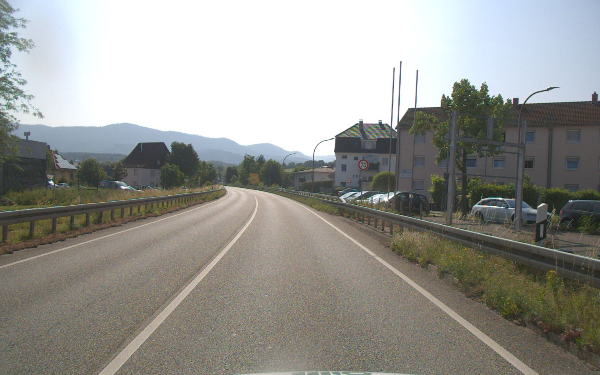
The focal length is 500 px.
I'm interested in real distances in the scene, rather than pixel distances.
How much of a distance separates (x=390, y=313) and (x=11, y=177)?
44.2 m

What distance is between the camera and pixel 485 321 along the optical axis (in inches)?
231

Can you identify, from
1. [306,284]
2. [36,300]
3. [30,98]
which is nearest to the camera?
[36,300]

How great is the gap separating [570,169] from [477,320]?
50964 millimetres

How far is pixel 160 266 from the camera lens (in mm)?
9581

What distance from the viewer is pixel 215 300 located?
266 inches

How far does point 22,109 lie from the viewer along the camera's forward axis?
3500cm

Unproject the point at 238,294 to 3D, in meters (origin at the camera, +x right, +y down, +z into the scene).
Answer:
(-0.94, 1.47, 7.08)

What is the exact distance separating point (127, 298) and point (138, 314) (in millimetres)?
946

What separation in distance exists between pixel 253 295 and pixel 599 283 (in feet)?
13.8

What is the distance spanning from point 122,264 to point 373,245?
6350mm

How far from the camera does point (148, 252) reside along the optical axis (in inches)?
455

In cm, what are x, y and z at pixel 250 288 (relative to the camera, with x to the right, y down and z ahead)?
(-82, 149, 759)

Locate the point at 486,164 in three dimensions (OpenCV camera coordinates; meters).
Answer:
(19.50, -2.01, 54.30)

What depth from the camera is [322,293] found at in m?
7.18

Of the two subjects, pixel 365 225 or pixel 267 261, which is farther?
pixel 365 225

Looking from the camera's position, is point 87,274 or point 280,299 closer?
point 280,299

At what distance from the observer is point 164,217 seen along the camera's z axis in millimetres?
23796

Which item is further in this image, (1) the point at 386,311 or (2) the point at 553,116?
(2) the point at 553,116

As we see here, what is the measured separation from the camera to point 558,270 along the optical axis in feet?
18.3

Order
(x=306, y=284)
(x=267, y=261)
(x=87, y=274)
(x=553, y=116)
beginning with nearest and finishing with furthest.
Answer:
(x=306, y=284) < (x=87, y=274) < (x=267, y=261) < (x=553, y=116)

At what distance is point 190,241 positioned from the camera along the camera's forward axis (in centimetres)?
1386

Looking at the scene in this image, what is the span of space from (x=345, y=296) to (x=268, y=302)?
1.13 metres
